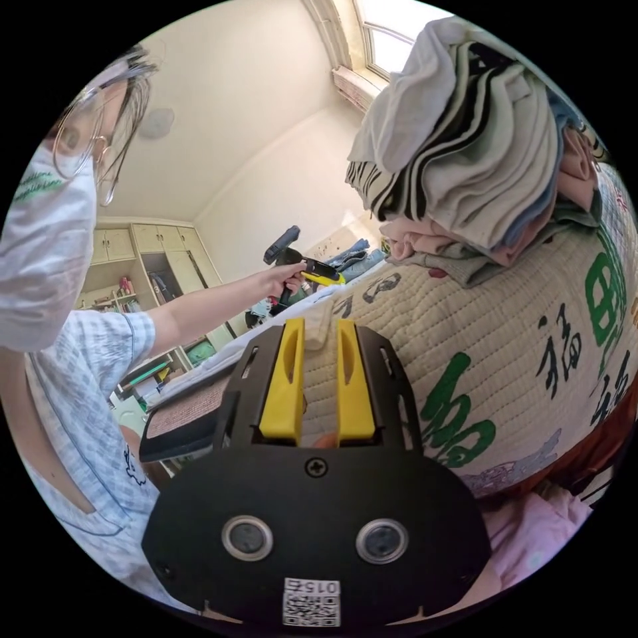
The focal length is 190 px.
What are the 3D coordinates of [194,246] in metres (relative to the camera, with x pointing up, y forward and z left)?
(1.421, 2.848, 2.293)

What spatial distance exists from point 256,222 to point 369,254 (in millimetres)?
2619

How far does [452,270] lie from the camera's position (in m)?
0.14

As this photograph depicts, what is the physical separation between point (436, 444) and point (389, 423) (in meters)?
0.11

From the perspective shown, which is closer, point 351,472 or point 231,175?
point 351,472

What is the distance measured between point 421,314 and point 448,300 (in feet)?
0.09

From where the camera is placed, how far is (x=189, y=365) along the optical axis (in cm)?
204.2

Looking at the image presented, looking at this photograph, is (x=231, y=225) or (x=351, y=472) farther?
(x=231, y=225)

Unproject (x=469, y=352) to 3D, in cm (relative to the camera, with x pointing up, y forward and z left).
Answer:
(-2.2, 11.8, -11.8)

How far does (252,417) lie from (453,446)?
0.16m

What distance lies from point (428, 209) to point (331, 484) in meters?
0.17

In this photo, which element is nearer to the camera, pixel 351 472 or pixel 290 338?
pixel 351 472

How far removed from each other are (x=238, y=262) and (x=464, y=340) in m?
3.40

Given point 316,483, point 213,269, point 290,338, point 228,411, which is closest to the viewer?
point 316,483

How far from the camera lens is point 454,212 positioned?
0.339 ft

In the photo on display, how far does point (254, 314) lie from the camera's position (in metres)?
2.46

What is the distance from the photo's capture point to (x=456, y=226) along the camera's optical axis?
0.11m

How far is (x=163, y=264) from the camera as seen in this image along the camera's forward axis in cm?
231.6

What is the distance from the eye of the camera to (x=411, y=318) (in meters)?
0.16

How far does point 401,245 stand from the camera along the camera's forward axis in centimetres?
27.6

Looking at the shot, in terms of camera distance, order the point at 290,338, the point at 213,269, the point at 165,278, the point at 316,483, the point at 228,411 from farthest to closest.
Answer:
1. the point at 213,269
2. the point at 165,278
3. the point at 290,338
4. the point at 228,411
5. the point at 316,483

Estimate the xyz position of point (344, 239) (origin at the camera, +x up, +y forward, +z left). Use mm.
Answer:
(1195, 2488, -371)

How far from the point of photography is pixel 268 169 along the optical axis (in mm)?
2386
